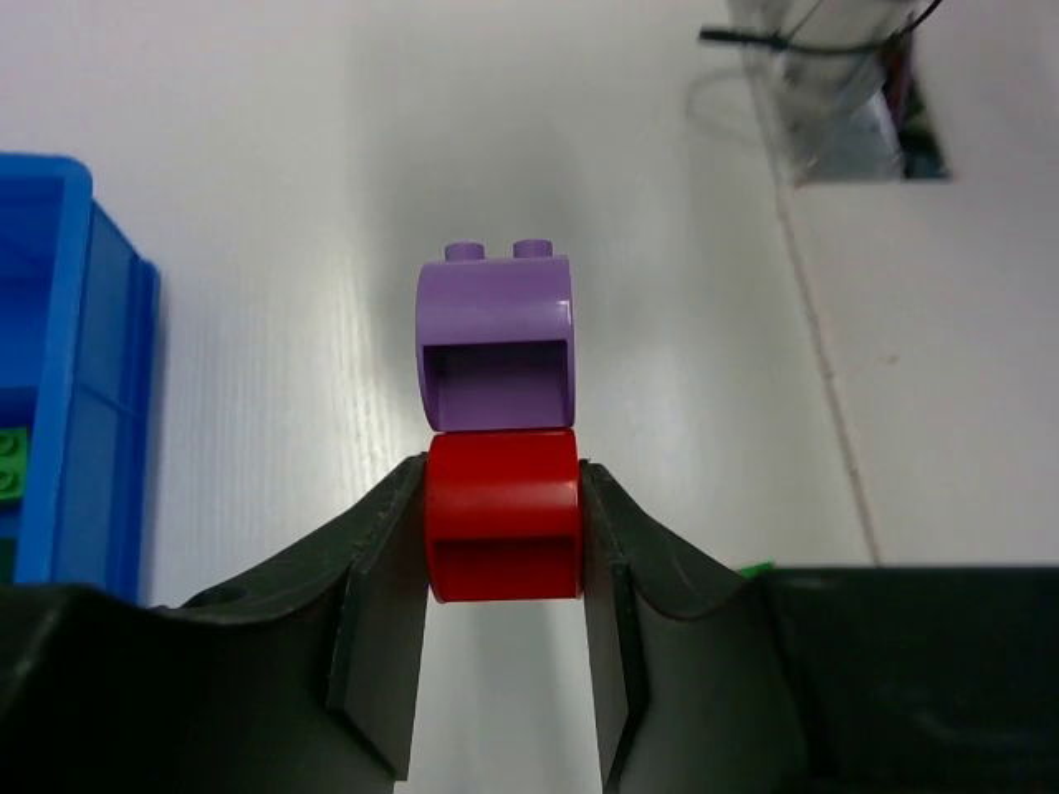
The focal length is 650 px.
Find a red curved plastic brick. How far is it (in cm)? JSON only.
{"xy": [502, 520], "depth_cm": 13.2}
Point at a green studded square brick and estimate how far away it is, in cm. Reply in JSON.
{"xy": [12, 437], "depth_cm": 28.5}
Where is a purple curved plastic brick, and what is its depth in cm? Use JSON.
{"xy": [493, 318], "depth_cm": 13.1}
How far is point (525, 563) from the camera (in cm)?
14.0
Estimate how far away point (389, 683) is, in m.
0.099
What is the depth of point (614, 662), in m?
0.082
